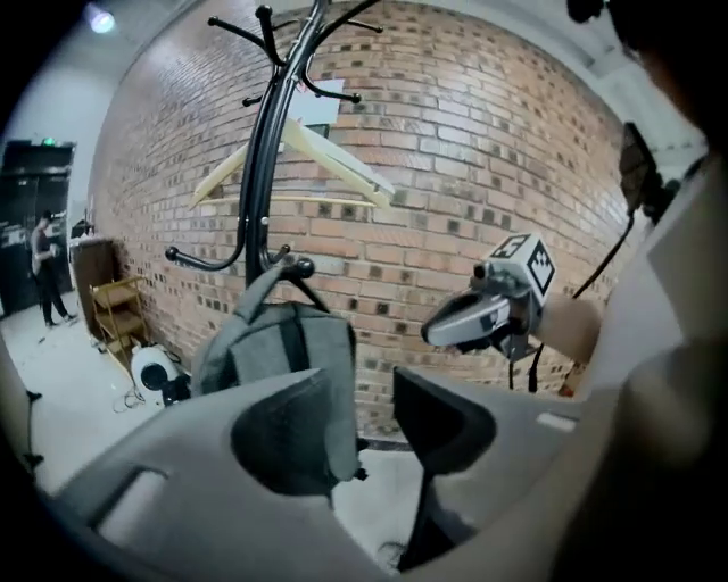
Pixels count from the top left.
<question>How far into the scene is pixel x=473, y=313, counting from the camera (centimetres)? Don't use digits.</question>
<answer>Thirteen centimetres.</answer>
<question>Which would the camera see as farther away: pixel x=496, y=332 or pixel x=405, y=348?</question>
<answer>Pixel x=405, y=348.</answer>
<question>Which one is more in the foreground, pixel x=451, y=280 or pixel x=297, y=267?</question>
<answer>Pixel x=297, y=267.</answer>
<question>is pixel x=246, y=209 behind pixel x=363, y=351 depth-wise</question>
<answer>No.</answer>
